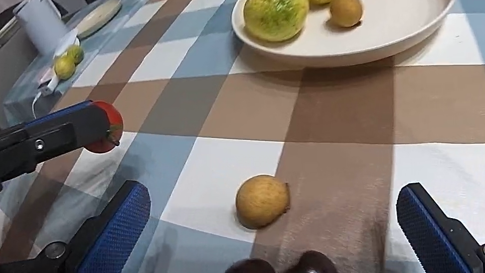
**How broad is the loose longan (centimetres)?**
2.7 cm

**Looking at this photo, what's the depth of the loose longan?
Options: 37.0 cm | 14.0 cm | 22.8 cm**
14.0 cm

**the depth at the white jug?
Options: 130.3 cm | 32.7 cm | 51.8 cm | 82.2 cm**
82.2 cm

